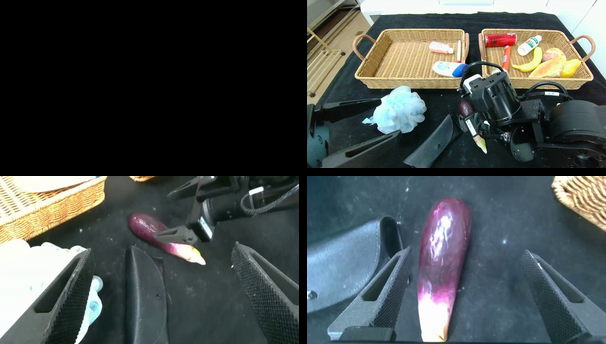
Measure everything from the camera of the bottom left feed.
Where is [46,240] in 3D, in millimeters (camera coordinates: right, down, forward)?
(-175, -33, 314)

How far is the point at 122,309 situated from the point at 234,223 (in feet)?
1.101

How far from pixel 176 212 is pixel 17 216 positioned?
296 mm

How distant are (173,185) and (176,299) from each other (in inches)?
10.89

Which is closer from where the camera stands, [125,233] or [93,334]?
[93,334]

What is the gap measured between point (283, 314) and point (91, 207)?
353 millimetres

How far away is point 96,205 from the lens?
0.367 meters

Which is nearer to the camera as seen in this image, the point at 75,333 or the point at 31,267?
the point at 75,333

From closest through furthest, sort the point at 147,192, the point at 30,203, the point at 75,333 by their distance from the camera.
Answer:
1. the point at 75,333
2. the point at 30,203
3. the point at 147,192

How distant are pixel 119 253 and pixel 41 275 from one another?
14.8cm

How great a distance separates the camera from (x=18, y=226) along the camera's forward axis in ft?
0.872

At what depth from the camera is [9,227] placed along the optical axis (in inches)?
10.13

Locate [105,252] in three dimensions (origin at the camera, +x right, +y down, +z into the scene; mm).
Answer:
(-79, -14, 334)

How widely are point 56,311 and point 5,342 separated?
0.059 ft

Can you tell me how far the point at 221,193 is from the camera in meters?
0.249

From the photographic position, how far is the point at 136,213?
35.4 cm

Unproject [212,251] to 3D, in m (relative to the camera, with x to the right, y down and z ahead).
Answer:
(0.135, -0.017, 0.401)

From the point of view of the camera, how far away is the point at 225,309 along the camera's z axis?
0.355m

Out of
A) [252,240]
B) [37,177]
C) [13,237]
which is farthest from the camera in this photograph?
[252,240]

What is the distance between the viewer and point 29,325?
0.222ft

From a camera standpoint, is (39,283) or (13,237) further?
(13,237)

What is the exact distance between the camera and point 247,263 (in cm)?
10.4

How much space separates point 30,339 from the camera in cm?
6.3
